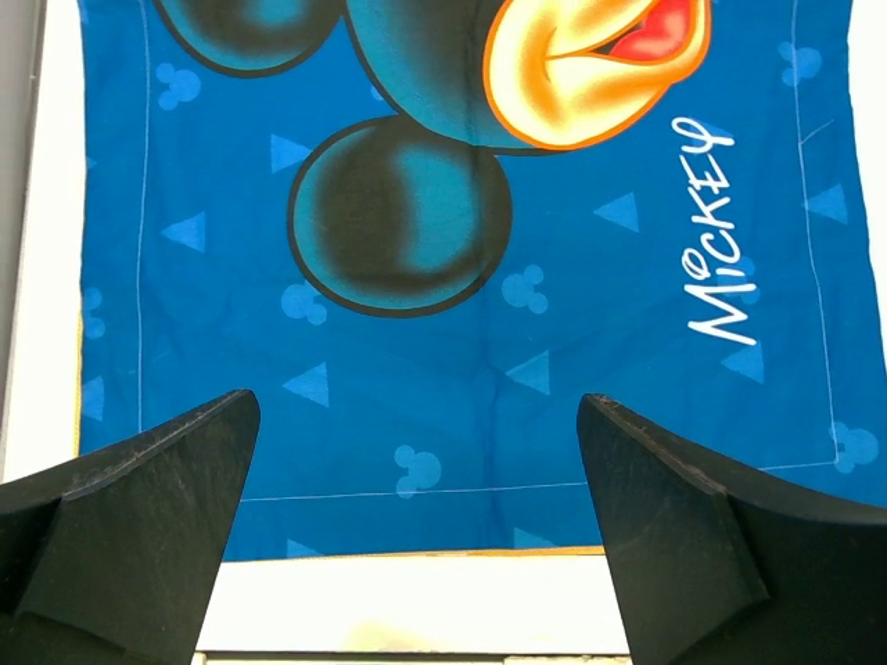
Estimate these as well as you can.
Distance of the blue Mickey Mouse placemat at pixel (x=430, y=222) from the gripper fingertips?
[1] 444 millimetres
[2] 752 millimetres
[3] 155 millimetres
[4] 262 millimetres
[4]
